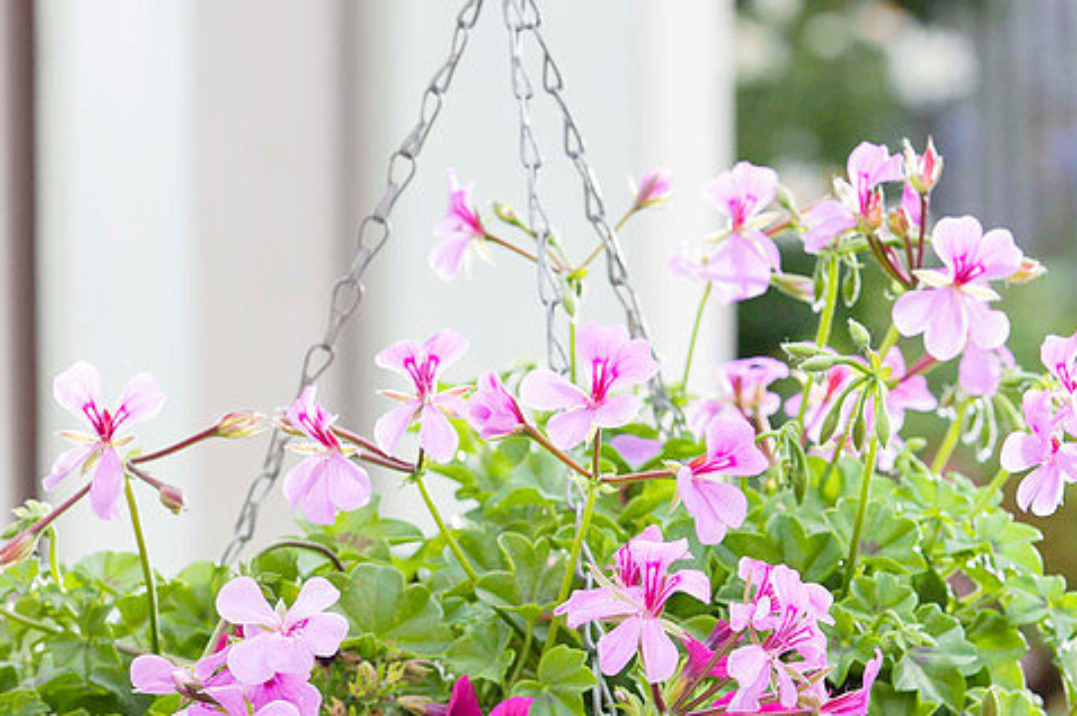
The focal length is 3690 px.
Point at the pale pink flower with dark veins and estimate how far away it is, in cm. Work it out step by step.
Pixel: (102, 433)
Edge pixels: (95, 514), (98, 370)
Apparent span = sqrt((98 - 95)**2 + (514 - 370)**2) = 144 px
True span ~ 4.2 cm
Depth = focal length * true span / apparent span = 3690 * 4.2 / 144 = 107.6 cm
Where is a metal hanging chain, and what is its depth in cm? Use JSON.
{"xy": [361, 255], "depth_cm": 121.8}
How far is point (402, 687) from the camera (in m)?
1.086
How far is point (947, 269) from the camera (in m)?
1.097
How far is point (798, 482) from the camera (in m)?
1.146
